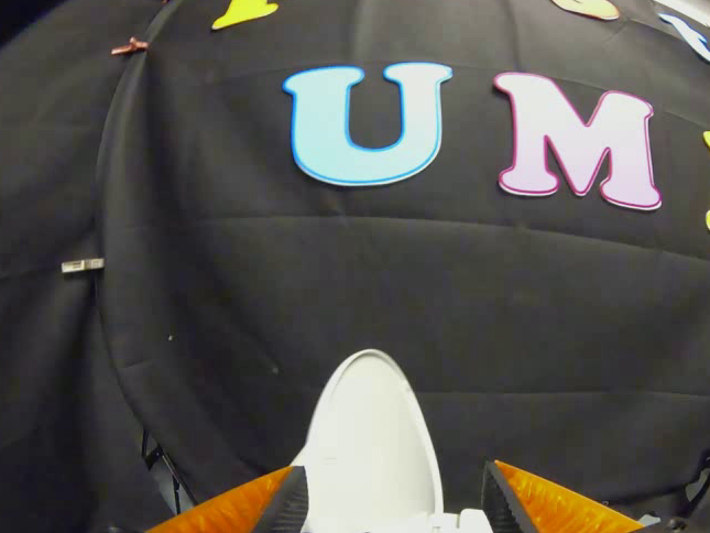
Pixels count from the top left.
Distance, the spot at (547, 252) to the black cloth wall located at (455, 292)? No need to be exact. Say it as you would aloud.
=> twenty-one centimetres
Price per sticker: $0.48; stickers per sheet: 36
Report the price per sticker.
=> The price per sticker is $0.48.
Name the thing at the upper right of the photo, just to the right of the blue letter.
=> It is a pink and purple cutout of the letter M.
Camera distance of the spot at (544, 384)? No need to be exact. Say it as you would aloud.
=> sixty-five centimetres
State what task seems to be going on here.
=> The gripper seems to be holding or moving a white, curved object in front of a dark cloth with letters on it.
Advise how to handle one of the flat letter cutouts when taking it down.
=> Peel it off gently by its edges.
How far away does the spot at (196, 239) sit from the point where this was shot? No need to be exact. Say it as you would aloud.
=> seventy-six centimetres
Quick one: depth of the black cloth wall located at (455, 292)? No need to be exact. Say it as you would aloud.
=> sixty-seven centimetres
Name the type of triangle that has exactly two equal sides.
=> An isosceles triangle
